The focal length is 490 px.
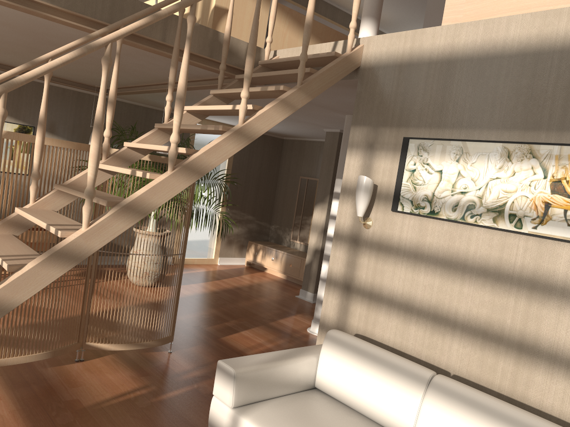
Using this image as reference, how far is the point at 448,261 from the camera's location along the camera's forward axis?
293cm

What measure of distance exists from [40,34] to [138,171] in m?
2.14

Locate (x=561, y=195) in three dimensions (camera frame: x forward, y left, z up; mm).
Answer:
(2488, -1396, 91)

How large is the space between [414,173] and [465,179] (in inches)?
13.6

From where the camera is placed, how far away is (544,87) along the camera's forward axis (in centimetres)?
260

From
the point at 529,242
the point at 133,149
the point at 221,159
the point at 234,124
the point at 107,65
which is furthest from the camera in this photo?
the point at 234,124

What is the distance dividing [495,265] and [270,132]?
625cm

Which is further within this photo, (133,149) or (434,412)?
(133,149)

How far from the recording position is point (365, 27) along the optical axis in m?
5.19

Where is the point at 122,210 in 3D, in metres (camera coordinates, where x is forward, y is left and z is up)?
(2.52, 0.83, 0.01)

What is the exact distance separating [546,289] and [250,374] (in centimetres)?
160

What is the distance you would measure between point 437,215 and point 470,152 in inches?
16.5

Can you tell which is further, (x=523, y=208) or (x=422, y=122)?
(x=422, y=122)

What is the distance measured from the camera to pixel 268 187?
29.8ft

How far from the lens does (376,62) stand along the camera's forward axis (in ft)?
11.3

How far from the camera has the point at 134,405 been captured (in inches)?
127

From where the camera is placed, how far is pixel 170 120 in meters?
3.67

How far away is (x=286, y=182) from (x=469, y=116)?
20.4 feet

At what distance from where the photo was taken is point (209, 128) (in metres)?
3.02

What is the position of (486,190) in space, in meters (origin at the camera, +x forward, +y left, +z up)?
(2.78, -1.13, 0.13)

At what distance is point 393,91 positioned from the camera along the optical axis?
10.9ft

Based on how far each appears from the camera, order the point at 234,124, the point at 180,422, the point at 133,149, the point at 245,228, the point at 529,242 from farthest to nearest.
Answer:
1. the point at 245,228
2. the point at 234,124
3. the point at 133,149
4. the point at 180,422
5. the point at 529,242

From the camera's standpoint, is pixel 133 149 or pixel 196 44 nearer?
pixel 133 149
